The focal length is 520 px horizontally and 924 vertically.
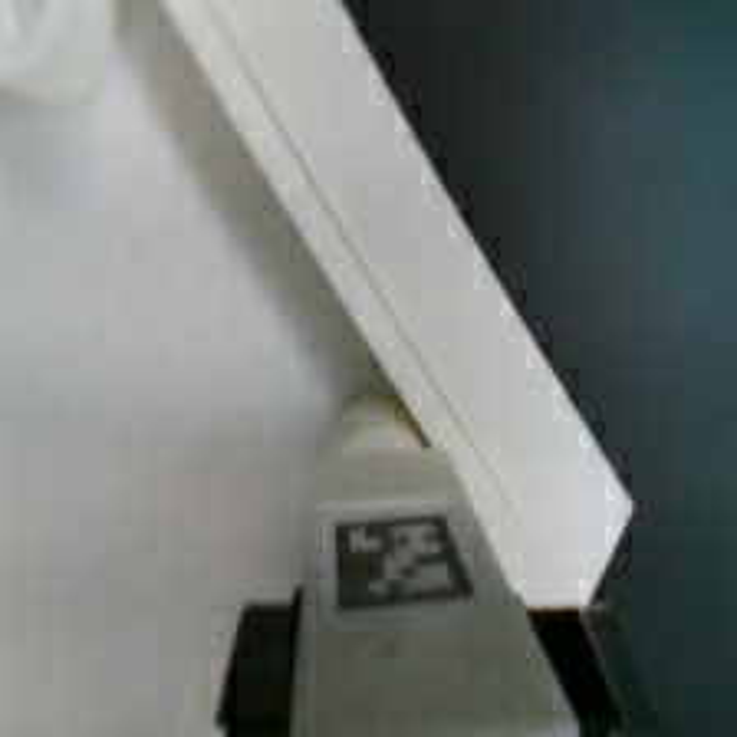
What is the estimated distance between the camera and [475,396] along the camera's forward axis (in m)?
0.121

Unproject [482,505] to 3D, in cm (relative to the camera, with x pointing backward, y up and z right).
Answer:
(-12.3, -1.9, 2.6)

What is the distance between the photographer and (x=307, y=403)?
0.144 m

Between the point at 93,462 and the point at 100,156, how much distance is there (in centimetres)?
4.6

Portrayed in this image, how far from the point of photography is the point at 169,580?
0.145 m

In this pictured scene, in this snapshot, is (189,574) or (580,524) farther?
(189,574)

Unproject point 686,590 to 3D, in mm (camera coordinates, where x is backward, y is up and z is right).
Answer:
(-159, -39, 95)

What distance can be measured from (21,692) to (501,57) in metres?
0.168

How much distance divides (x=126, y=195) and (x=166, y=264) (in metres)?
0.014

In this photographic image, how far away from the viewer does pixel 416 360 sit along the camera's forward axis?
0.120 metres

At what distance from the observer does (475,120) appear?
147 millimetres

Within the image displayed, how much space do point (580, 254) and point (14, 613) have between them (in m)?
0.169

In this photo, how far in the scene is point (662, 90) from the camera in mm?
149

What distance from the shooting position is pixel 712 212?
152mm

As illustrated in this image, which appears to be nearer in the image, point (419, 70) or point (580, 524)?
point (580, 524)

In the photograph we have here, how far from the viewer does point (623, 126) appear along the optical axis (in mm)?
149

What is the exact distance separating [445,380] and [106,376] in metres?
0.091

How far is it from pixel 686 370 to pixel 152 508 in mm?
155

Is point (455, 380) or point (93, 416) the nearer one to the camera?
point (455, 380)

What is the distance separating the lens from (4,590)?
14.4cm

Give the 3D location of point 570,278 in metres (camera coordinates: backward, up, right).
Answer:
(-0.151, 0.014, 0.057)
